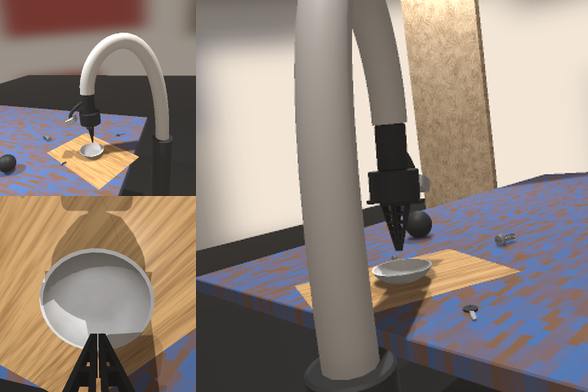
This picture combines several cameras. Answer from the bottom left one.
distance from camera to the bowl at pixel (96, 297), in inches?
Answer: 6.0 in
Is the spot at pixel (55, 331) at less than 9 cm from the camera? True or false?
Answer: false
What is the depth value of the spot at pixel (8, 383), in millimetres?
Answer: 1162 mm
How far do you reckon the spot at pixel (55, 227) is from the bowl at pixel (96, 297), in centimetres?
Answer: 7.5 cm
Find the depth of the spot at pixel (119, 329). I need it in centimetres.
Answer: 15.8 cm
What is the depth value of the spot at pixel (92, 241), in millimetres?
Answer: 135 mm
